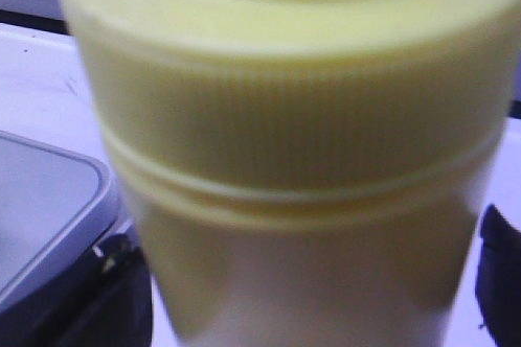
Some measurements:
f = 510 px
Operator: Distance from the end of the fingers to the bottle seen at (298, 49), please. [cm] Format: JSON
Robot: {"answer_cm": 6.4}
